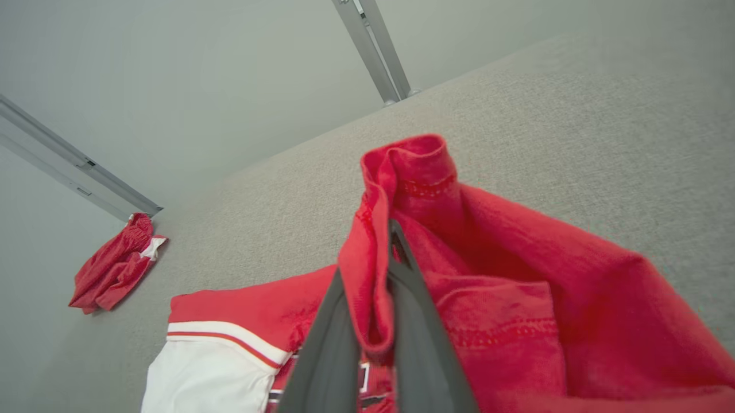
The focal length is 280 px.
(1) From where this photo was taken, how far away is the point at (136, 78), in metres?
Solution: Estimated at 0.708 metres.
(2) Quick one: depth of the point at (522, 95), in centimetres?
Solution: 28.7 centimetres, roughly.
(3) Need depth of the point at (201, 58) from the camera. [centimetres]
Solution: Approximately 66.4 centimetres.
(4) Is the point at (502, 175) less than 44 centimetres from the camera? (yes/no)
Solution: yes
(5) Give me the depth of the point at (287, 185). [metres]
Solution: Close to 0.388 metres.
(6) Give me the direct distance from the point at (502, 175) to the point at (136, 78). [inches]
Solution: Looks like 35.5 inches.
